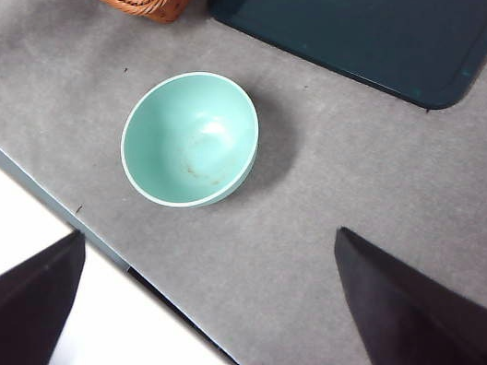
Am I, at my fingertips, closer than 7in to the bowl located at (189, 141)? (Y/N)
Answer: N
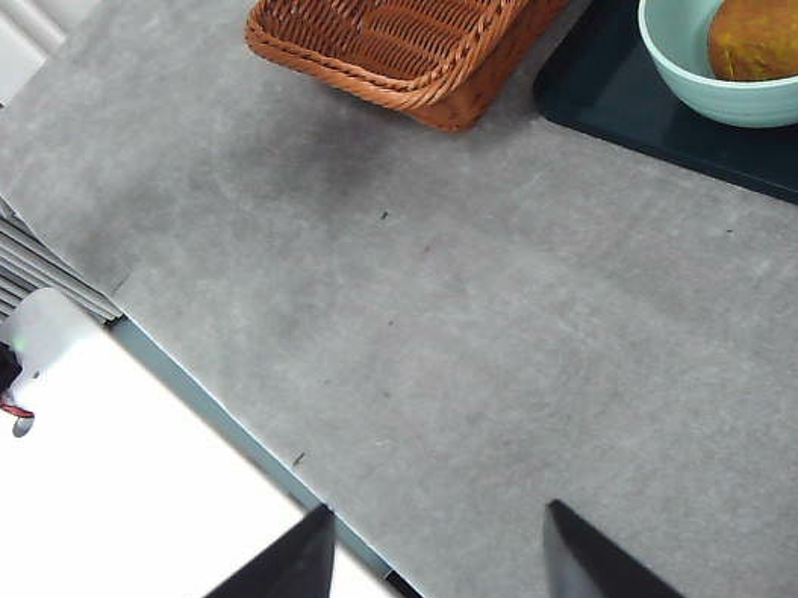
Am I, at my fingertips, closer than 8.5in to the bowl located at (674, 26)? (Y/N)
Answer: N
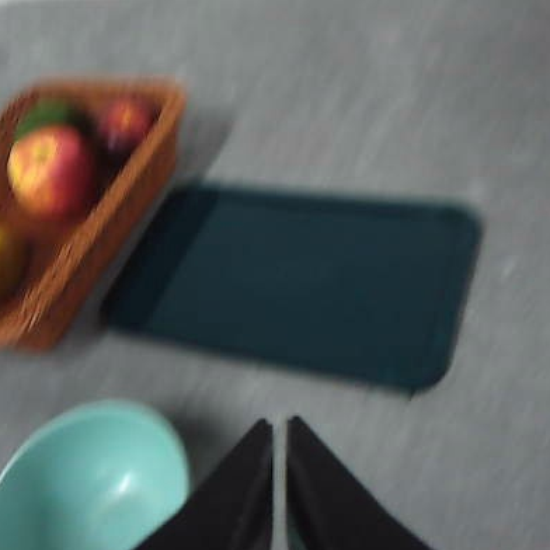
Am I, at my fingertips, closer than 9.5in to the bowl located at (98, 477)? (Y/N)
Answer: N
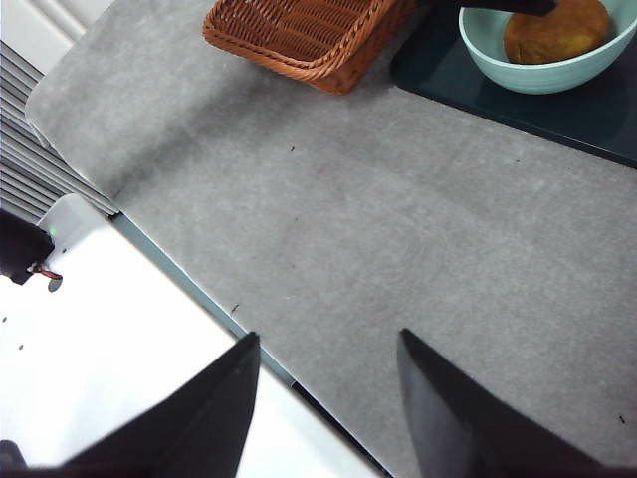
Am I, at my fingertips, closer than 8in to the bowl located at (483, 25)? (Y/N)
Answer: N
